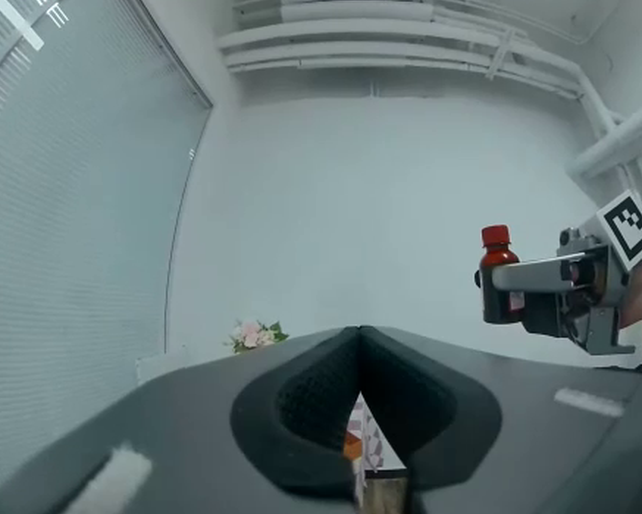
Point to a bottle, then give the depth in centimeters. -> (495, 250), 19.3 cm
